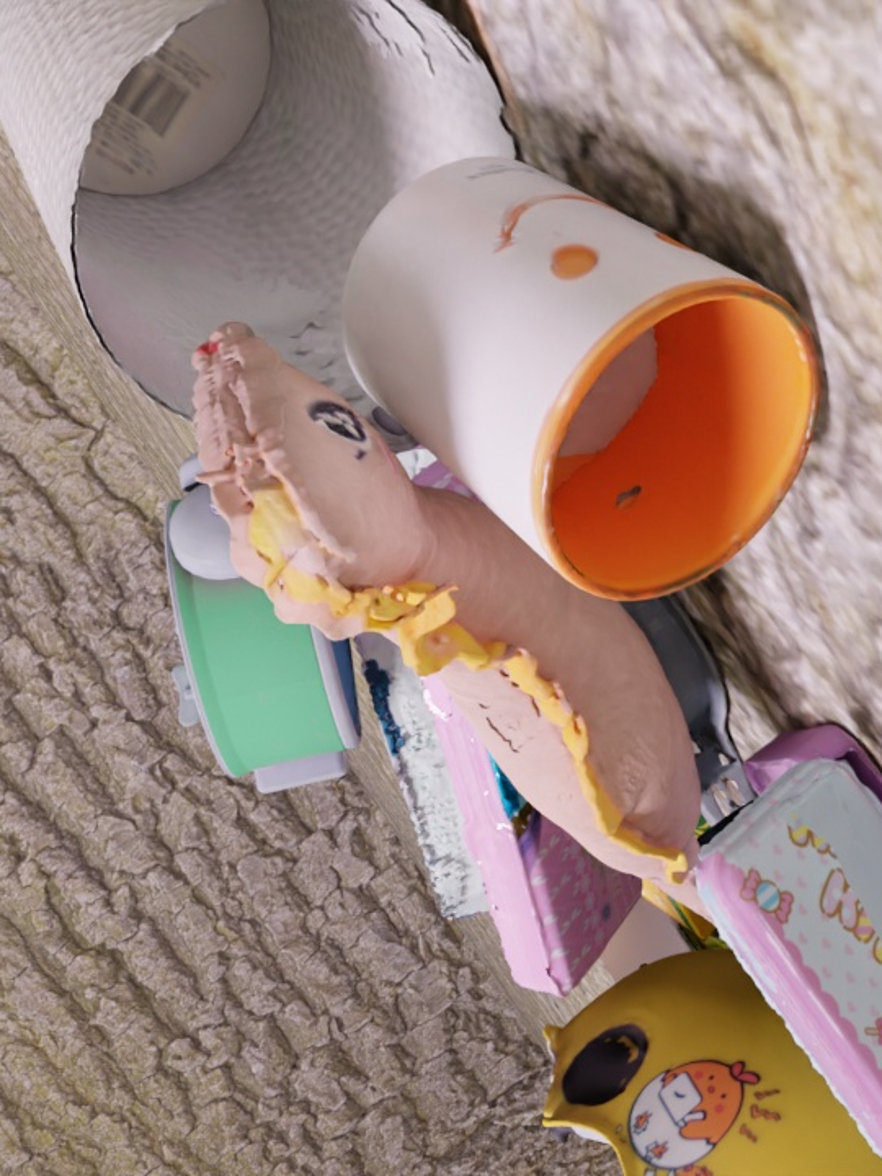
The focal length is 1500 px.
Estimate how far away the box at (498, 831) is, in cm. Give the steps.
Endpoints: (356, 640), (634, 912)
Real span ≈ 16.4 cm
Span in pixels = sqrt((634 - 356)^2 + (912 - 640)^2) = 389 px
Depth = focal length * real span / span in pixels = 1500 * 16.4 / 389 = 63.2 cm
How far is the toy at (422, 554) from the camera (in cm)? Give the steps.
Endpoints: (214, 332), (704, 912)
Real span ≈ 22.8 cm
Span in pixels = sqrt((704 - 214)^2 + (912 - 332)^2) = 759 px
Depth = focal length * real span / span in pixels = 1500 * 22.8 / 759 = 45.1 cm
